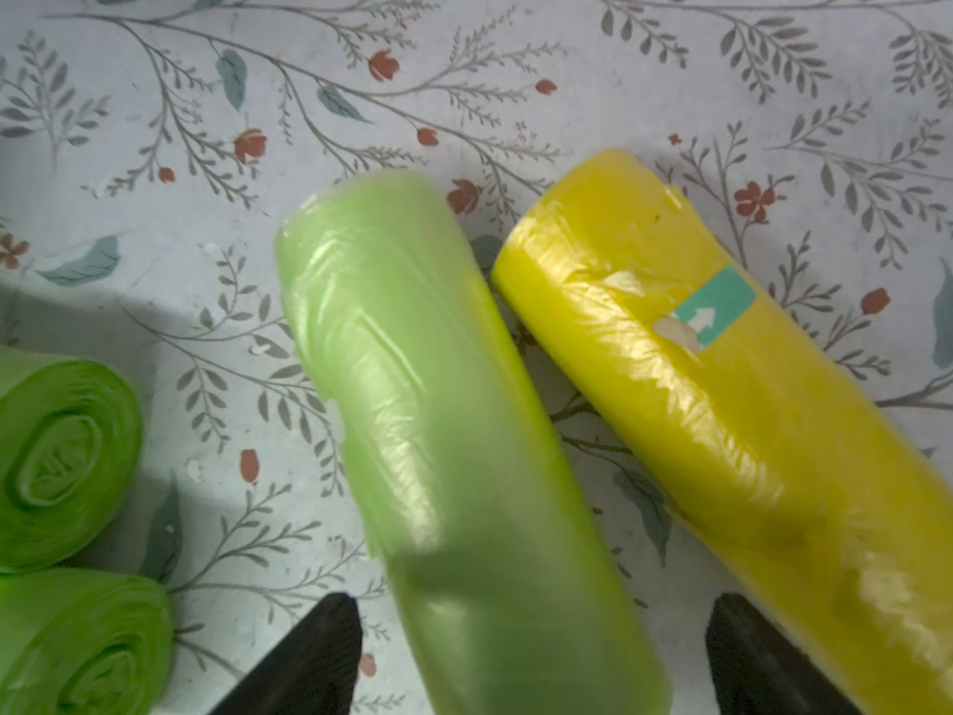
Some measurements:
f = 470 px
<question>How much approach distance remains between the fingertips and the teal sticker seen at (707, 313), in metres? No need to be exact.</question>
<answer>about 0.04m</answer>
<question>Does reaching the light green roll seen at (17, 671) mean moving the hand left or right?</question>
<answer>left</answer>
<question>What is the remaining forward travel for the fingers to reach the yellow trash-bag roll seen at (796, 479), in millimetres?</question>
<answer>about 15mm</answer>
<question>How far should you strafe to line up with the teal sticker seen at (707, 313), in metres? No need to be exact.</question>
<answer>right by 0.04m</answer>
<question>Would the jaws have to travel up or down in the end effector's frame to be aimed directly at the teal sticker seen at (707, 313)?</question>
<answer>up</answer>
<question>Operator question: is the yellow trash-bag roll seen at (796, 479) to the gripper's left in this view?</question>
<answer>nope</answer>
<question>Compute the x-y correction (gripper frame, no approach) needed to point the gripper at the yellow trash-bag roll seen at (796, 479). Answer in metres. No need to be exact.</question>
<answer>right by 0.05m, then up by 0.02m</answer>
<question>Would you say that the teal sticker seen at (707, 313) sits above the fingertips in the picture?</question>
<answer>yep</answer>
